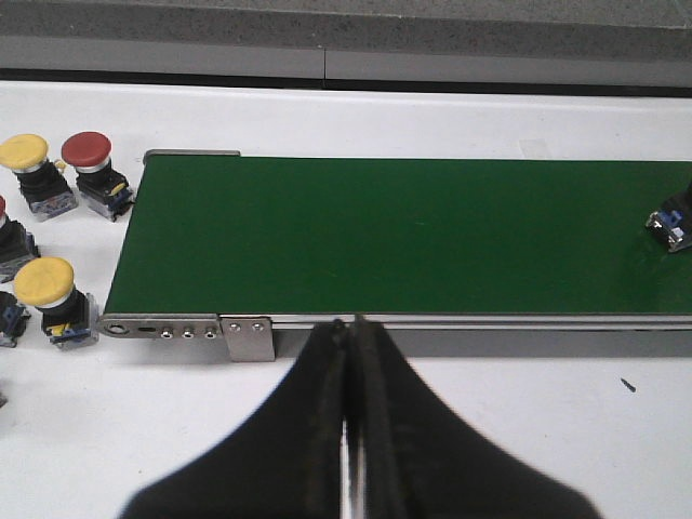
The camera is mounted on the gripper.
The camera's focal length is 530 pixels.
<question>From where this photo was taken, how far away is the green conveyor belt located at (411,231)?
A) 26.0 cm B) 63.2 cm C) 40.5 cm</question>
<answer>C</answer>
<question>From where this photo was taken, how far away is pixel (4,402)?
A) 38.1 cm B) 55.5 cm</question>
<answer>A</answer>
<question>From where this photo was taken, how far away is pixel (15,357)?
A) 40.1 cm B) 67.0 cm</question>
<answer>A</answer>
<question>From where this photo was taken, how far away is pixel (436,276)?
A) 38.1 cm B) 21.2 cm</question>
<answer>A</answer>
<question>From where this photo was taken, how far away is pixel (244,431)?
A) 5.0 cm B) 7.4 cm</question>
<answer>B</answer>
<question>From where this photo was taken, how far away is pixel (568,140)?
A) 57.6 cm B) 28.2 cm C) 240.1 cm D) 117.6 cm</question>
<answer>A</answer>
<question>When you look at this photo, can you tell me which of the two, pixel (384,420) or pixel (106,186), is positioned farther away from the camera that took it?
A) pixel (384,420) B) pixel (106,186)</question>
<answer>B</answer>
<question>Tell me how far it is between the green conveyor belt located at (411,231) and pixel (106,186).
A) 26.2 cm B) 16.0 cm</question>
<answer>A</answer>
